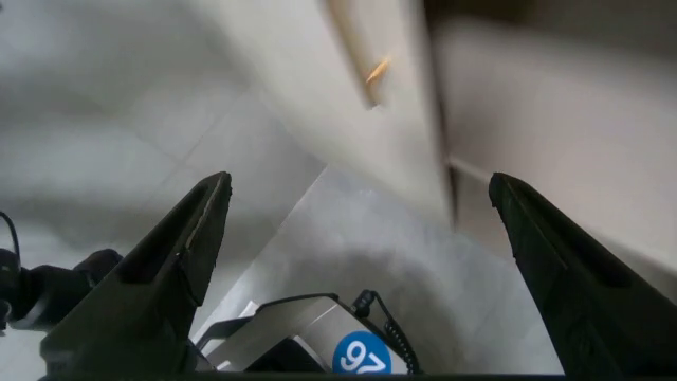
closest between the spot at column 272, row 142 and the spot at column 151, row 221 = spot at column 151, row 221
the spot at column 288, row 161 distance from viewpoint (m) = 0.861
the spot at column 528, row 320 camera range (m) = 0.675
